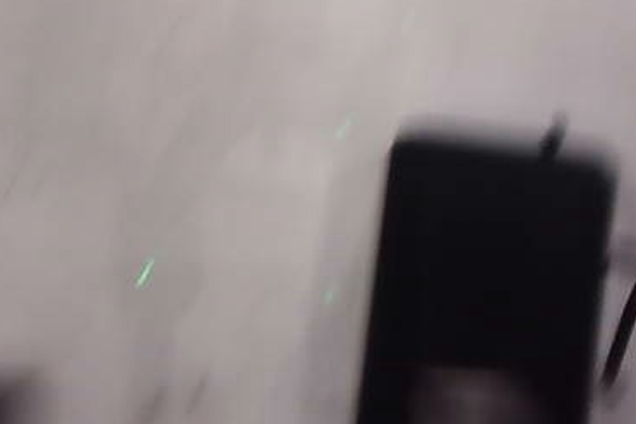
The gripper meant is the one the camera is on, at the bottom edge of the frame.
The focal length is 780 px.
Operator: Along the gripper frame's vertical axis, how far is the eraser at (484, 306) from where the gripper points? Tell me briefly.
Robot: Move 2.6 cm down.
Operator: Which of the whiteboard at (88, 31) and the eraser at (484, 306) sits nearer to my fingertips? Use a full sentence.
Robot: Relative to the fingertips, the closer of the whiteboard at (88, 31) and the eraser at (484, 306) is the eraser.
